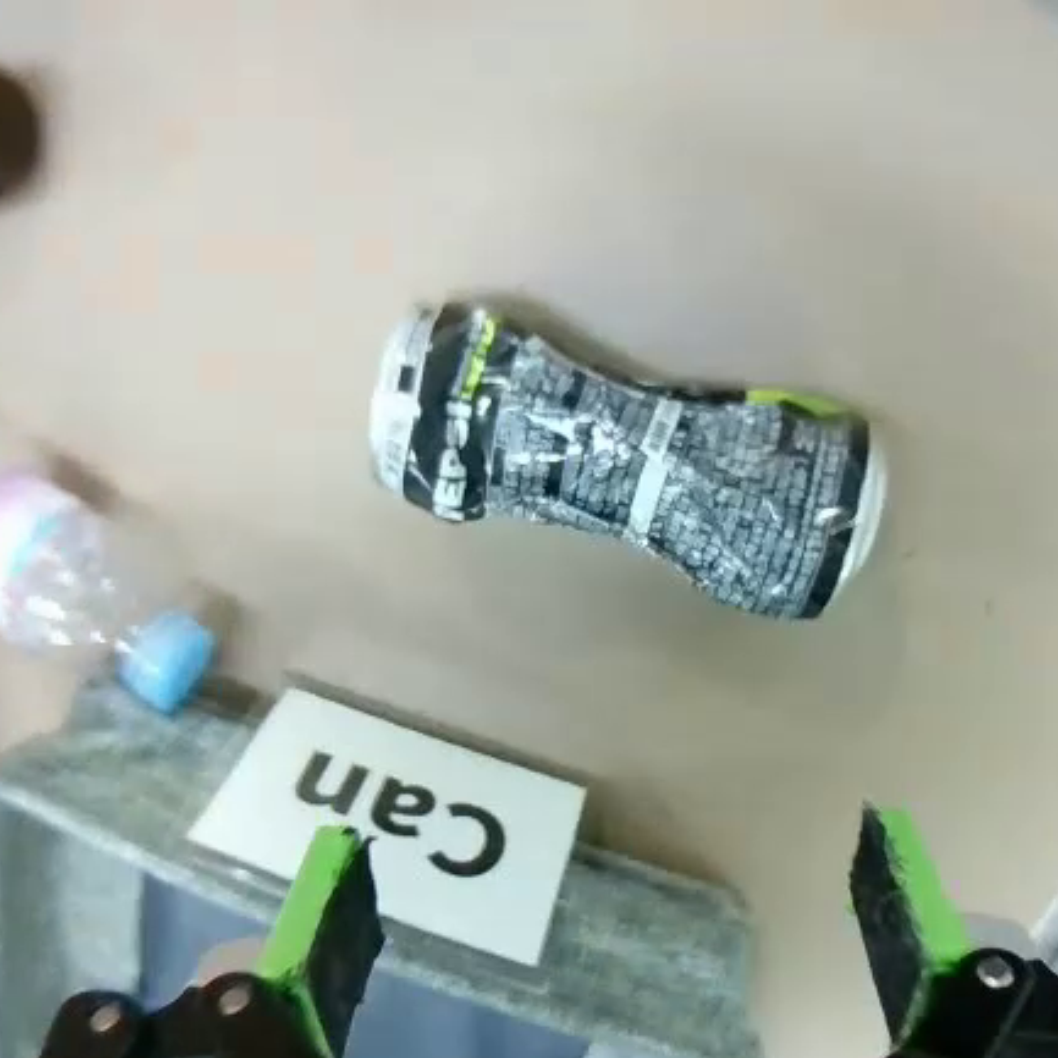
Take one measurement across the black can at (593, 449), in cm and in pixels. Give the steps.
Real size ≈ 13.0 cm
Edge pixels: (376, 384), (875, 534)
Size in the image = √((875 - 376)² + (534 - 384)²) = 521 px
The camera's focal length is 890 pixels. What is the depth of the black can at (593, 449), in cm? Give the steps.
Distance = focal length · real size / size in the image = 890 · 13.0 / 521 = 22.2 cm
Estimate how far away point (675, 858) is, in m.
0.313
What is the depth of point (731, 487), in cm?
22.1
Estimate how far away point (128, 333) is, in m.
0.268
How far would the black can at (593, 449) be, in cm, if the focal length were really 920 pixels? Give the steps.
Distance = focal length · real size / size in the image = 920 · 13.0 / 521 = 23.0 cm
